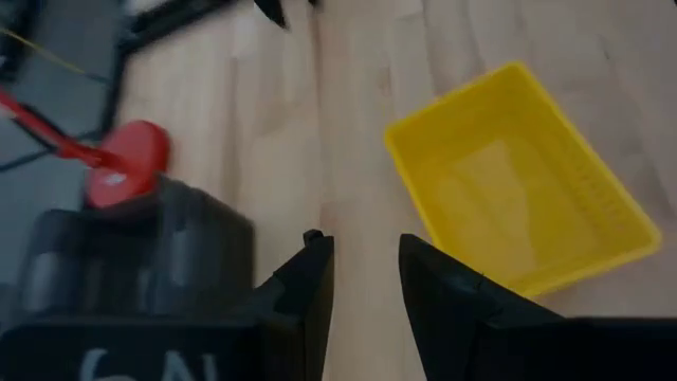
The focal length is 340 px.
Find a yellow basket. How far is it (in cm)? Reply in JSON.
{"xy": [527, 207], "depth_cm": 29.7}
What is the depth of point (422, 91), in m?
0.385
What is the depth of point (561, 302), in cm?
26.8
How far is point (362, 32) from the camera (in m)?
0.453
